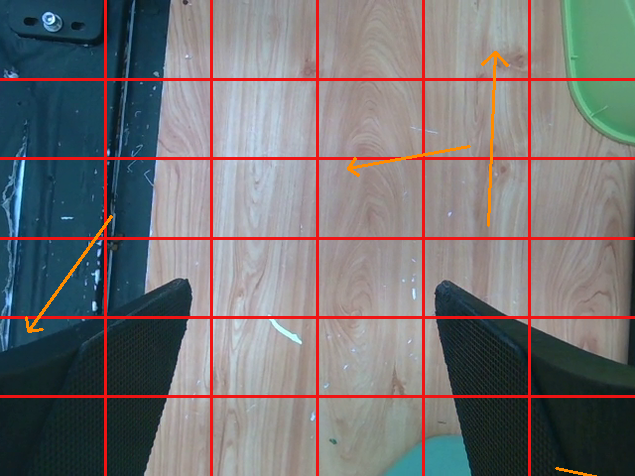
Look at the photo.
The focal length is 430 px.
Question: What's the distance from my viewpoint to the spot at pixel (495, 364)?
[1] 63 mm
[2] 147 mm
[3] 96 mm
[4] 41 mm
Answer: 3

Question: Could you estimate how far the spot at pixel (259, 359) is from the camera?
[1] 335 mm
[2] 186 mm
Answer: 1

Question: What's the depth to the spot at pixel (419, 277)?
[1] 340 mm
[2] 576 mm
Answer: 1

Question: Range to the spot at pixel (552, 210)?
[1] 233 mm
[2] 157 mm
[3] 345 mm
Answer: 3

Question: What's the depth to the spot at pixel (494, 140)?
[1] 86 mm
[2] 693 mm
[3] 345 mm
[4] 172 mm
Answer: 3

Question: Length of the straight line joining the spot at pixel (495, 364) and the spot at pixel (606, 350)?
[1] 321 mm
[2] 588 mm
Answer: 1

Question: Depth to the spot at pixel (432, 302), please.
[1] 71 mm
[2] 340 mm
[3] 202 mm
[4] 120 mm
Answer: 2

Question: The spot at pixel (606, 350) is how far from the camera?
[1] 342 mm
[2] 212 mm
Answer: 1

